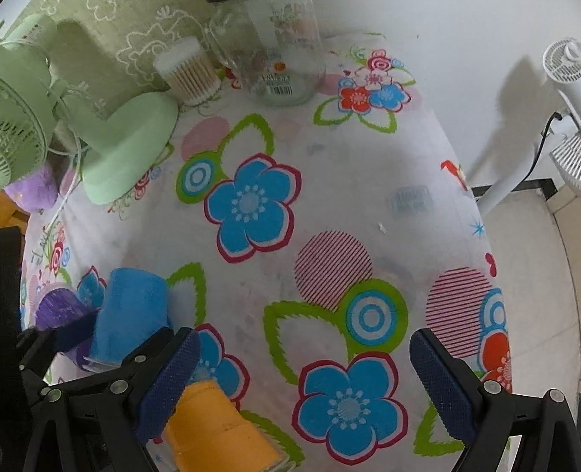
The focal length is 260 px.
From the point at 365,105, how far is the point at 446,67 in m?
0.27

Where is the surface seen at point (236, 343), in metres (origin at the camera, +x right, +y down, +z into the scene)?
(-0.041, 0.079, 0.182)

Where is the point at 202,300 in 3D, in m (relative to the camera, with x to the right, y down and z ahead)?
(-0.071, 0.051, 0.199)

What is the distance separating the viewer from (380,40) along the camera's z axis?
0.26 meters

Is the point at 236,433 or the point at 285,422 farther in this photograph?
the point at 285,422

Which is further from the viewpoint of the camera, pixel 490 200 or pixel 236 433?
pixel 490 200

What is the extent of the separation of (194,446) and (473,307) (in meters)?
0.20

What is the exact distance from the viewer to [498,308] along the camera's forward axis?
14.3 cm

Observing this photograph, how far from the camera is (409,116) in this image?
0.683 ft

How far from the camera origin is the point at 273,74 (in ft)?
0.64

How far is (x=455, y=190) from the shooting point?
0.583 feet

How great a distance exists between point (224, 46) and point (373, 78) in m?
0.15

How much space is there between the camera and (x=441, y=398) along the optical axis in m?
0.07

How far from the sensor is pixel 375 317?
0.541 ft

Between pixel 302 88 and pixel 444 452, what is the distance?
1.055 feet

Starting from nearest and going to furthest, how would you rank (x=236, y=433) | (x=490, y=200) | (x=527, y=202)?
1. (x=236, y=433)
2. (x=490, y=200)
3. (x=527, y=202)

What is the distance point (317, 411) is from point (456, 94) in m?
0.54

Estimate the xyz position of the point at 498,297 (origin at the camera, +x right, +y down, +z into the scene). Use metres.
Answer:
(0.152, 0.042, 0.145)

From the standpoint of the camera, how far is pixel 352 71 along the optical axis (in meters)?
0.24

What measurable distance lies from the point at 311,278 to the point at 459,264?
109mm

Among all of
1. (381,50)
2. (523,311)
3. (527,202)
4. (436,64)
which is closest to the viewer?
(381,50)

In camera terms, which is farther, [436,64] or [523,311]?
[523,311]

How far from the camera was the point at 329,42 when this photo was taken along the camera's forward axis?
269mm
